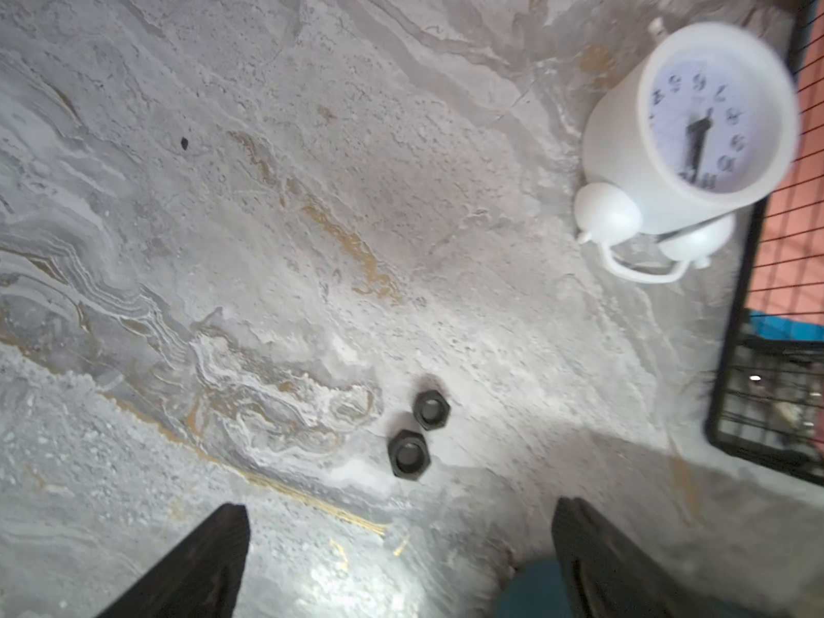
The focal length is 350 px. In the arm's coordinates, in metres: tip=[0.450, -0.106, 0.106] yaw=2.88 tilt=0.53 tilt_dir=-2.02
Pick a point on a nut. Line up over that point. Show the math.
Nut: at (408, 447)
Where the gripper would land: (383, 425)
Offset right in the image ≈ 0.013 m
Offset up in the image ≈ -0.010 m
Image right, in the arm's axes = (cos(yaw), sin(yaw)) = (cos(2.88), sin(2.88)) = (-0.966, 0.259)
Image up, in the arm's axes = (-sin(yaw), cos(yaw)) = (-0.259, -0.966)
Move = offset right × image right + offset up × image up = 0.013 × (-0.966, 0.259) + (-0.010) × (-0.259, -0.966) = (-0.010, 0.013) m
Target = tip + move = (0.450, -0.106) + (-0.010, 0.013) = (0.440, -0.093) m
Distance to move = √((-0.010)² + 0.013²) = 0.016 m
Lined up to begin with (within 0.02 m)? 0.016 < 0.02, so yes
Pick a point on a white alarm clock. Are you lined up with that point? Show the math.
White alarm clock: at (690, 138)
Where the gripper would land: (383, 425)
Offset right in the image ≈ 0.154 m
Offset up in the image ≈ 0.139 m
Image right, in the arm's axes = (cos(yaw), sin(yaw)) = (cos(2.88), sin(2.88)) = (-0.966, 0.259)
Image up, in the arm's axes = (-sin(yaw), cos(yaw)) = (-0.259, -0.966)
Move = offset right × image right + offset up × image up = 0.154 × (-0.966, 0.259) + 0.139 × (-0.259, -0.966) = (-0.185, -0.094) m
Target = tip + move = (0.450, -0.106) + (-0.185, -0.094) = (0.265, -0.200) m
Distance to move = √((-0.185)² + (-0.094)²) = 0.208 m
Lined up (within 0.02 m)? 0.208 ≥ 0.02, so no
